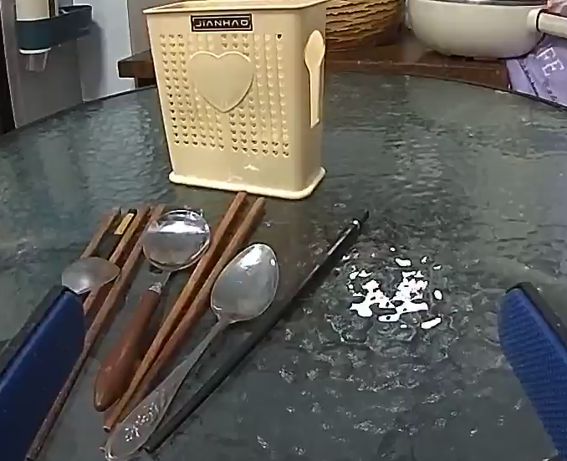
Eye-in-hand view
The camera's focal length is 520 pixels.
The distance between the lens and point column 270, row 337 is 278mm.
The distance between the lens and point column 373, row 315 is 292mm.
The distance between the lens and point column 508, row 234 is 355mm.
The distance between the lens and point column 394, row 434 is 215mm.
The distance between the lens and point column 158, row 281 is 322mm.
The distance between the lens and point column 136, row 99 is 732mm.
